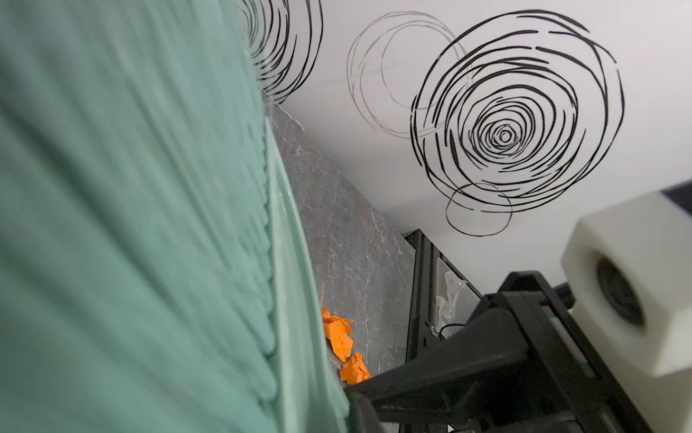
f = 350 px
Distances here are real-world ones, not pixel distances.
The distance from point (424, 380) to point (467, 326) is 30mm.
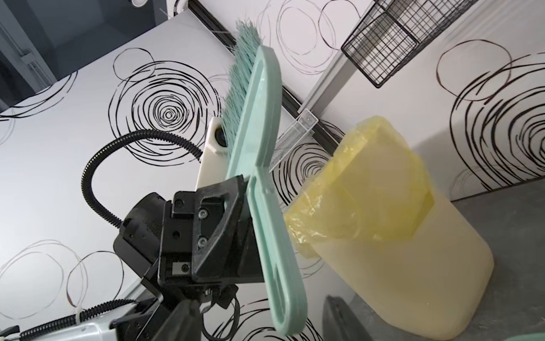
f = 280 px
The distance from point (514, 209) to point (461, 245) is 163mm.
